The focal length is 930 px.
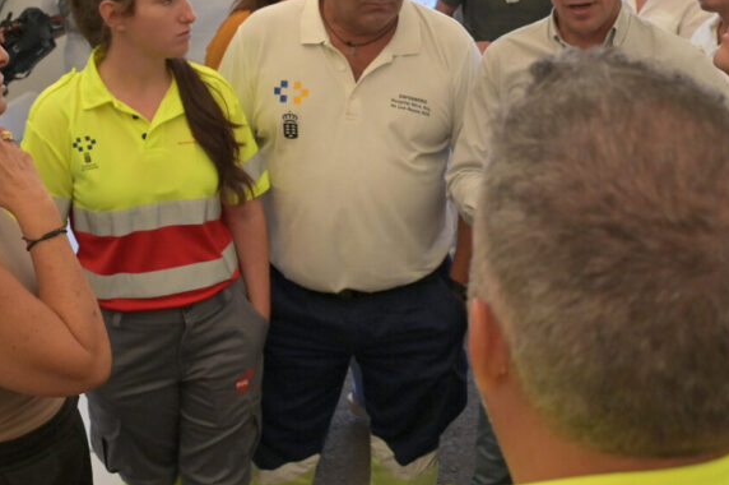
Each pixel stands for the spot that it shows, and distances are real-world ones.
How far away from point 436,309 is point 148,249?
0.76 meters

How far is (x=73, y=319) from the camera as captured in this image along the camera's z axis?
1570 mm

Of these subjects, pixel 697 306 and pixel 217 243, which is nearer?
pixel 697 306

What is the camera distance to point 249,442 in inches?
93.2

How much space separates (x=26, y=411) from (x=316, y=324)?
913 millimetres

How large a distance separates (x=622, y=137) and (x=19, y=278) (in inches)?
49.0

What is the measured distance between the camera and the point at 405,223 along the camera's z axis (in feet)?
7.72

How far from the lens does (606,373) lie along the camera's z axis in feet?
2.07

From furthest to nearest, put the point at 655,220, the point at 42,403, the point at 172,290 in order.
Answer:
the point at 172,290
the point at 42,403
the point at 655,220

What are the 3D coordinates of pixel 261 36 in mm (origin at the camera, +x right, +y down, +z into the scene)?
(-265, -533, 2394)

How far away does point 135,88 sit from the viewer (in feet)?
7.07

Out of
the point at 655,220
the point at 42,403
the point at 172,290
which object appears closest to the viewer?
the point at 655,220

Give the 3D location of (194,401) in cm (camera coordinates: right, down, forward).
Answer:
(-41, 38, 229)

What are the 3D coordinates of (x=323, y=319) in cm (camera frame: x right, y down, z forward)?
(-11, 20, 241)

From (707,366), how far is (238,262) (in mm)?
1798

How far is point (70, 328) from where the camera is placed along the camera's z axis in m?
1.56

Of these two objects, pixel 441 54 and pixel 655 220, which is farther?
pixel 441 54

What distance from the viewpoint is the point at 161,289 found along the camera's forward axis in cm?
217

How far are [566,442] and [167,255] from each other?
1.61 m

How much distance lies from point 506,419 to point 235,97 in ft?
5.54

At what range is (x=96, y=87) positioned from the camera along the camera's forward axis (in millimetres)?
2117

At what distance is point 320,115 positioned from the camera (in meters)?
2.32

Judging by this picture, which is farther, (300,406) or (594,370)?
(300,406)
